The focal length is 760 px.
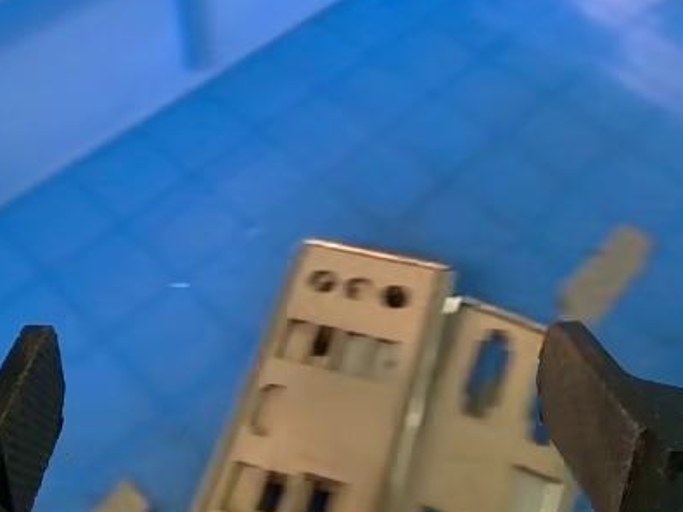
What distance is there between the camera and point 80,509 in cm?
20.5

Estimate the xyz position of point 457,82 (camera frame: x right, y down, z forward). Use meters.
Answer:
(0.045, -0.070, 0.317)

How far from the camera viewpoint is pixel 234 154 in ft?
0.943

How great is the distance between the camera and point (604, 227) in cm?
27.9

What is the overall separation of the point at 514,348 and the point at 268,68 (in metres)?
0.156

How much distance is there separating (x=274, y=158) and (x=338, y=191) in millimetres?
29

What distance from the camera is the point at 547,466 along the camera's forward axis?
0.216 metres

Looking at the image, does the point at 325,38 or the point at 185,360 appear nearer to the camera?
the point at 185,360

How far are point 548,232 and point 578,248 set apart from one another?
1.1 cm

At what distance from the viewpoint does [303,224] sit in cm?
27.1

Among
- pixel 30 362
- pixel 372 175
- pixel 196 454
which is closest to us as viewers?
pixel 30 362

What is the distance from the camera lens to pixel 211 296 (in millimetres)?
250

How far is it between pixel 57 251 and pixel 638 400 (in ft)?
0.634

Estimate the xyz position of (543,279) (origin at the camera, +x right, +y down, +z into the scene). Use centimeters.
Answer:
(6.7, 0.8, 26.4)

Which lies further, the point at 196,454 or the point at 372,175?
the point at 372,175

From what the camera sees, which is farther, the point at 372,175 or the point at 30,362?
the point at 372,175

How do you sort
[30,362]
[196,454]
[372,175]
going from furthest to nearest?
1. [372,175]
2. [196,454]
3. [30,362]

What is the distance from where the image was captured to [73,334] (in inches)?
9.33

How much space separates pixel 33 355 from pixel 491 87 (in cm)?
23.3

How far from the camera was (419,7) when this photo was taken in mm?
343

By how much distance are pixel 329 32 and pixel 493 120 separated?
3.22 inches

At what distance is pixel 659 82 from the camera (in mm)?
324

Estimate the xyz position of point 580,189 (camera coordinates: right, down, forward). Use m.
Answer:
(0.085, -0.024, 0.288)
